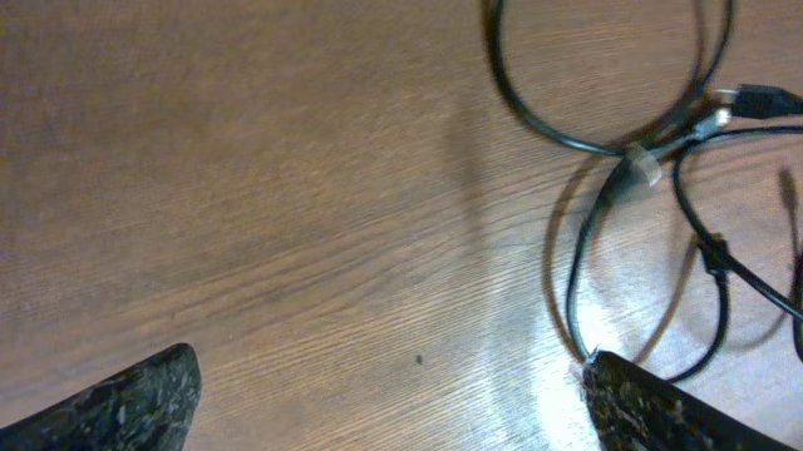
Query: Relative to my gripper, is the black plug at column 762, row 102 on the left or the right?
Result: right
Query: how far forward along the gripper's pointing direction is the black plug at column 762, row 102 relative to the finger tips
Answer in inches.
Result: 8.8
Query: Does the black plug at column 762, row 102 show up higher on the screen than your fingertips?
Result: yes
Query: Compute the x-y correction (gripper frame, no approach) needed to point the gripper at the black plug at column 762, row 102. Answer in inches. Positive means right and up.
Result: 10.0, 1.0
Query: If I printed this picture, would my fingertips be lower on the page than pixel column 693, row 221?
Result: yes
